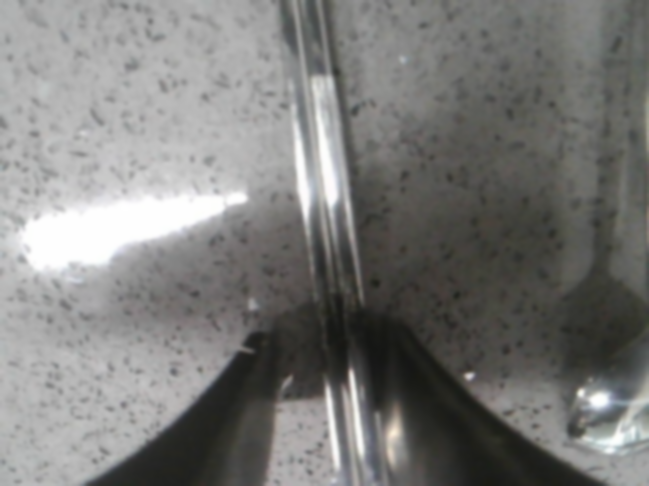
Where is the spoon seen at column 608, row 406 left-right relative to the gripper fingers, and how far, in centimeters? That's 7 cm to the right.
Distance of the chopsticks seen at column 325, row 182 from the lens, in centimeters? I'd say 12 cm.
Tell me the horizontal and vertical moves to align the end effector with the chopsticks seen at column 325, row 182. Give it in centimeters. Translate 0 cm to the left and 4 cm up.
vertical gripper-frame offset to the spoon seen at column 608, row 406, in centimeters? That's 2 cm down, gripper frame.
